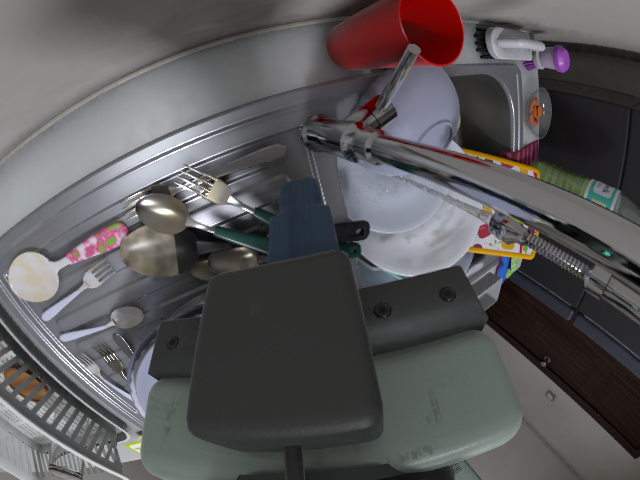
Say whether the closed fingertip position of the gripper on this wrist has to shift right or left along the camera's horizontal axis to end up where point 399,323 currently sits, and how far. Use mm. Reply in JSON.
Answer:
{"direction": "right", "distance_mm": 29}

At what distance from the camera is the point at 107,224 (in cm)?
23.6

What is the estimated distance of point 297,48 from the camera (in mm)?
238

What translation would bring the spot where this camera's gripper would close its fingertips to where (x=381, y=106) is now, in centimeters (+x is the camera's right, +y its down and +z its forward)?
(6.2, -9.2, 6.2)

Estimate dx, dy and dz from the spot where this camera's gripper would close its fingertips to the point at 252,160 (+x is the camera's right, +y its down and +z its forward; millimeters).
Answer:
(-58, -57, 113)

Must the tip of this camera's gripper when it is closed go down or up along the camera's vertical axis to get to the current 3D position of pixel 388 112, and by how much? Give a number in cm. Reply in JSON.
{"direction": "up", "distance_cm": 9.1}

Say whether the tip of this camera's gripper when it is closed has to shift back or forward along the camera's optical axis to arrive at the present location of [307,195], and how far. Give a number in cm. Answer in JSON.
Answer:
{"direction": "back", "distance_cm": 2.4}

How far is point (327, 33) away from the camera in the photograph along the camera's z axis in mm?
241

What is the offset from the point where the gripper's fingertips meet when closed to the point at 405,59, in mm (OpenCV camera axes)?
(66, -98, -1)

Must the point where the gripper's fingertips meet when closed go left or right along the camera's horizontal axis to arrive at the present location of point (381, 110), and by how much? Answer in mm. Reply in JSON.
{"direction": "right", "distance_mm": 63}

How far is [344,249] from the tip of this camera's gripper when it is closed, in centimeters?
20.5

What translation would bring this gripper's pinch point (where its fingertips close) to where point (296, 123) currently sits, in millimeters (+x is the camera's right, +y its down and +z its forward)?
(-15, -98, 117)

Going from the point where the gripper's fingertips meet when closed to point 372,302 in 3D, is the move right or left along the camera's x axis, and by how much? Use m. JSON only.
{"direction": "right", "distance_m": 0.023}

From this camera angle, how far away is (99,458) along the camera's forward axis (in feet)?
0.799

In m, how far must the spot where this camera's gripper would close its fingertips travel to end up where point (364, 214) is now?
0.270

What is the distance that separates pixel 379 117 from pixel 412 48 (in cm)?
8.3

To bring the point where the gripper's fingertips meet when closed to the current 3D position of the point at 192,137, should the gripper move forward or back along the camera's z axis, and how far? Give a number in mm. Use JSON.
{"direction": "forward", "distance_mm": 80}

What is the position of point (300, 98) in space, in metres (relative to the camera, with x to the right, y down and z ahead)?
(-0.020, -0.143, 0.260)
